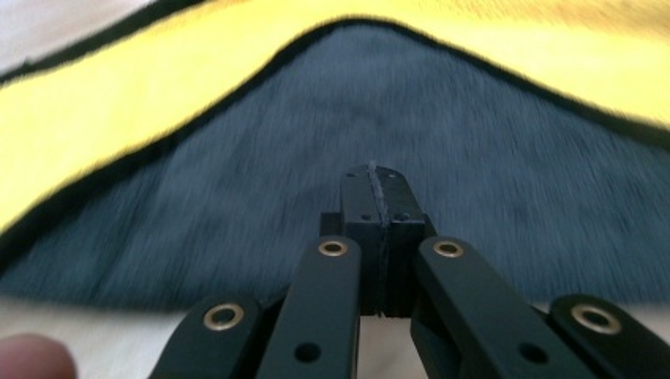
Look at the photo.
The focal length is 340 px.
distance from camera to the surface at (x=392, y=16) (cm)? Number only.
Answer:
18.1
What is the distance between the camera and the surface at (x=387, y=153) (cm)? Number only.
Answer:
13.8
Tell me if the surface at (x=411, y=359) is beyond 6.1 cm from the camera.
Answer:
Yep.
